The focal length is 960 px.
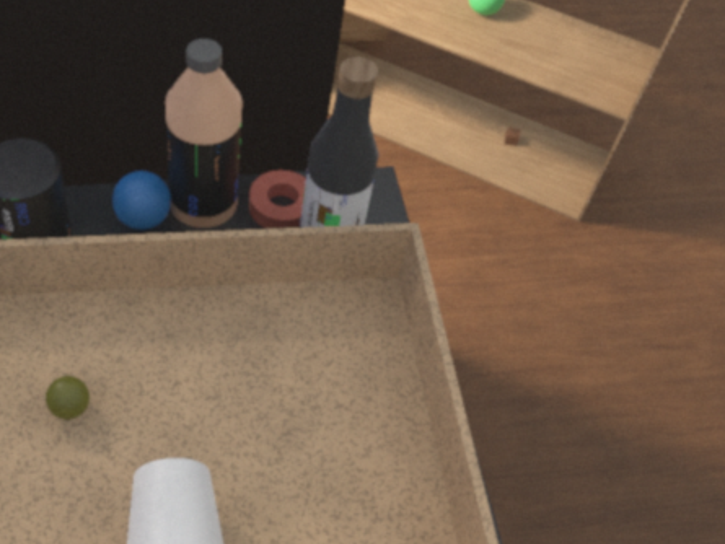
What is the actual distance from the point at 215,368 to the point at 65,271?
165mm

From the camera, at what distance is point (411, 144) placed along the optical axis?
6.590 ft

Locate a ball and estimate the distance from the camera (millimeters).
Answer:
(67, 398), 772 millimeters

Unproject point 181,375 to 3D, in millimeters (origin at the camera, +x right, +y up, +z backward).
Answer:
(-161, -92, -840)

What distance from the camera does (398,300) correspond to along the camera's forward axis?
0.925 meters

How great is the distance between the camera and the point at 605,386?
1.714 metres

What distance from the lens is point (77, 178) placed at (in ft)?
4.593

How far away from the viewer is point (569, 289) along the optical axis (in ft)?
6.024

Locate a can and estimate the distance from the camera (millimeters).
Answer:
[23,191], 806 millimeters

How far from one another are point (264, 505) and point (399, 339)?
20.9cm

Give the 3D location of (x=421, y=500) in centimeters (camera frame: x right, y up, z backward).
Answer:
(4.8, -18.9, -80.2)

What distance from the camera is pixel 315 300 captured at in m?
0.911

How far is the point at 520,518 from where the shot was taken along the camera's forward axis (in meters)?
1.538

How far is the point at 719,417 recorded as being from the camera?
5.603ft
